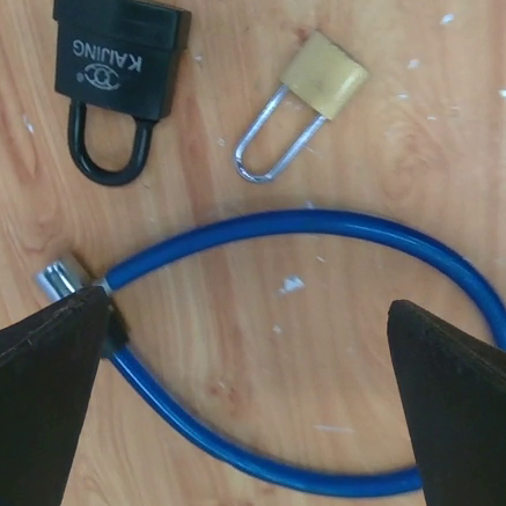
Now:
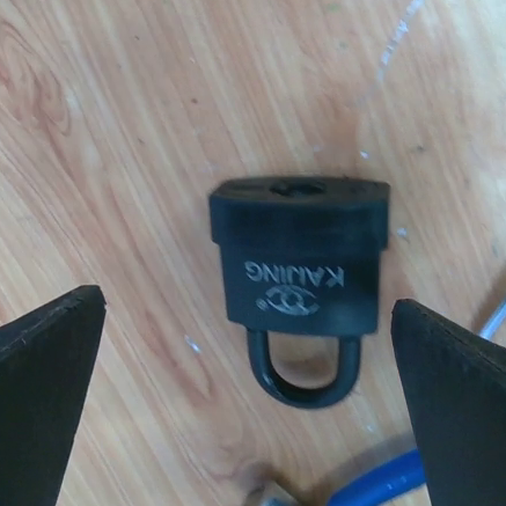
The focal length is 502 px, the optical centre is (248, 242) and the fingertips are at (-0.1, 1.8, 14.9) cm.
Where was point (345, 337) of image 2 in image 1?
[139, 121]
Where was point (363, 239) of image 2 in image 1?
[159, 34]
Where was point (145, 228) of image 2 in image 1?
[8, 13]
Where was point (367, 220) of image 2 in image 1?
[166, 21]
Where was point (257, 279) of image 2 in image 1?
[80, 55]
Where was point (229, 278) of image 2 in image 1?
[60, 51]
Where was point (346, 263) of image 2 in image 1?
[144, 53]
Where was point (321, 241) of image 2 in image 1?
[129, 29]
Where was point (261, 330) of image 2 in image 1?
[79, 105]
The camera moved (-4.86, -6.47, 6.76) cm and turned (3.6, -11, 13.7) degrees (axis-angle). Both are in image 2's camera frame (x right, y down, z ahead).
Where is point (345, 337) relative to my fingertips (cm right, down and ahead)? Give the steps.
In image 1: (139, 121)
Lens distortion: small
Corrected for the turn = (139, 121) rotated by (-3.6, 11, -13.7) degrees = (216, 173)
Shift in y = 173 − 337 = -164 px
Pixels from centre = 173 − 242 = -69 px
Depth = (focal length × move down − pixels from centre × move ahead) / shift = (502 × (-6.47) − (-69) × 6.76) / (-164) = (-3247.94 − (-466.44)) / (-164) = -2781.5 / (-164) = 17.0 cm
Right of the camera = (x − centre x) × depth / focal length = (345 − 248) × 17.0 / 502 = 3.3 cm
Down from the camera = (y − centre y) × depth / focal length = (337 − 242) × 17.0 / 502 = 3.2 cm
From the fingertips = (right, down, depth) − fingertips = (3.3, 3.2, 17.0) − (-0.1, 1.8, 14.9) = (3.4, 1.4, 2.1) cm
Would the fingertips close on that exact spot? no
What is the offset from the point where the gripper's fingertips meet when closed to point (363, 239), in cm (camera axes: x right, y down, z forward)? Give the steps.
In image 1: (159, 34)
Lens distortion: small
Corrected for the turn = (159, 34) rotated by (-3.6, 11, -13.7) degrees = (216, 89)
Shift in y = 89 − 239 = -150 px
Pixels from centre = 89 − 242 = -153 px
Depth = (focal length × move down − pixels from centre × move ahead) / shift = (502 × (-6.47) − (-153) × 6.76) / (-150) = (-3247.94 − (-1034.28)) / (-150) = -2213.66 / (-150) = 14.8 cm
Right of the camera = (x − centre x) × depth / focal length = (363 − 248) × 14.8 / 502 = 3.4 cm
Down from the camera = (y − centre y) × depth / focal length = (239 − 242) × 14.8 / 502 = -0.1 cm
From the fingertips = (right, down, depth) − fingertips = (3.4, -0.1, 14.8) − (-0.1, 1.8, 14.9) = (3.5, -1.9, -0.1) cm
Would the fingertips close on that exact spot? maybe
